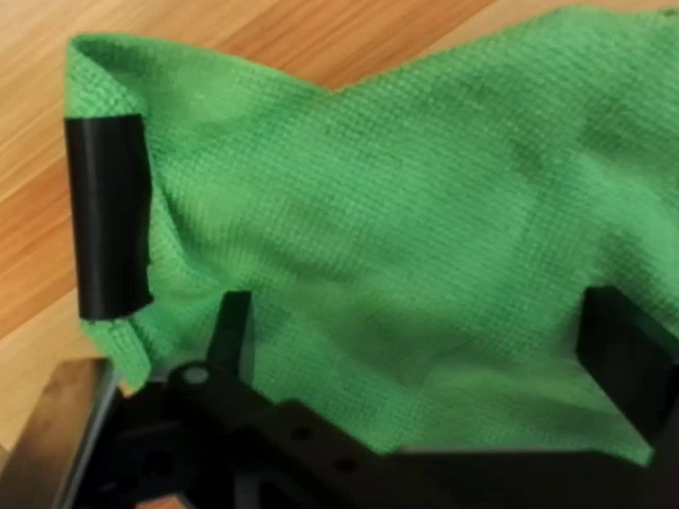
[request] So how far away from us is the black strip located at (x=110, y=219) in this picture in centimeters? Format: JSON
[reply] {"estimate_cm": 14.6}
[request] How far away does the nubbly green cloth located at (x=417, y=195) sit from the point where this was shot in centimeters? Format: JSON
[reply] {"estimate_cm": 15.0}
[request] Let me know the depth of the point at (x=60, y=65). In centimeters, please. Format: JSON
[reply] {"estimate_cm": 15.6}
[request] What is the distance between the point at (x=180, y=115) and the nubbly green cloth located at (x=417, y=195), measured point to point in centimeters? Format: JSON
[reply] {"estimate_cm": 6.2}
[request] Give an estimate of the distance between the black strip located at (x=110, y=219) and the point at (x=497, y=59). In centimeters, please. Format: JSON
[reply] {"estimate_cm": 9.8}
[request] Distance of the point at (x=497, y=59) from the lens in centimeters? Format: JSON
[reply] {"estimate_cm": 13.8}
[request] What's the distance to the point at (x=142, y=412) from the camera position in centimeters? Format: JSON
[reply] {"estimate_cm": 11.1}
